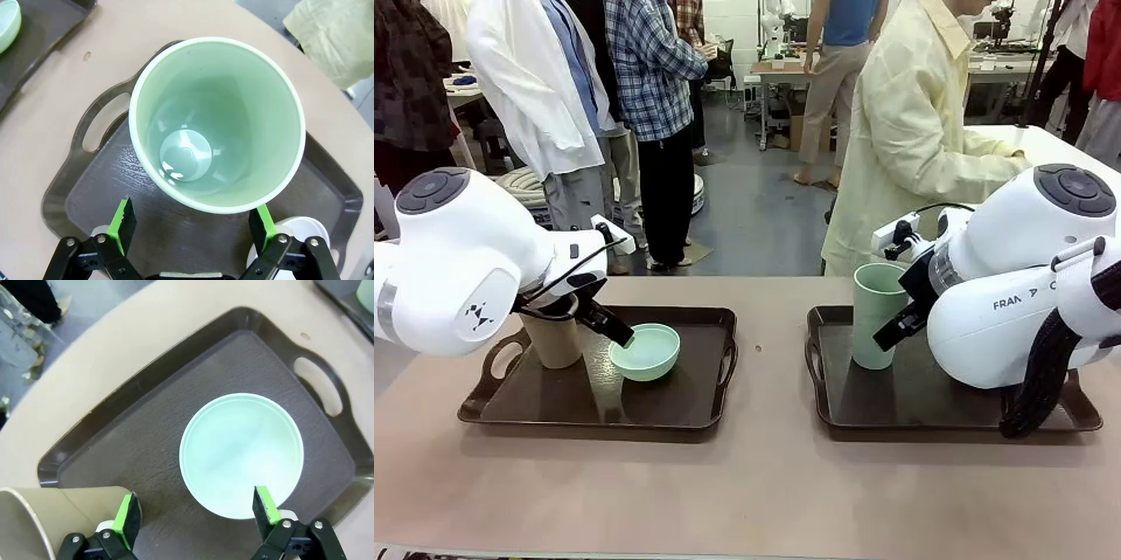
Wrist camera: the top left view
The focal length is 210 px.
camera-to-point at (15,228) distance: 0.210 m
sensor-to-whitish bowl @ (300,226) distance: 0.216 m
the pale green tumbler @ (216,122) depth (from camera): 0.190 m
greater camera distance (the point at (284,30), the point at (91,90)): the point at (284,30)
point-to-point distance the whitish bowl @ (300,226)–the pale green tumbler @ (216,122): 0.163 m
